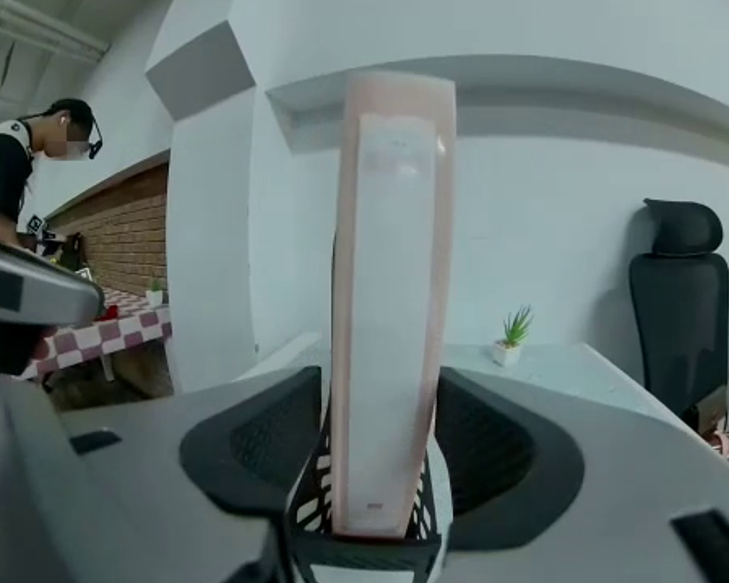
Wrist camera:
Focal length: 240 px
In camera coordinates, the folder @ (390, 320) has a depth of 9.2 cm.
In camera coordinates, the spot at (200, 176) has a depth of 62.7 cm.
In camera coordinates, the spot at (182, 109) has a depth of 59.3 cm.
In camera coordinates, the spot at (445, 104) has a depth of 7.6 cm.
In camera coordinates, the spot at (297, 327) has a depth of 81.7 cm.
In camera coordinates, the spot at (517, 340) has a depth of 52.6 cm.
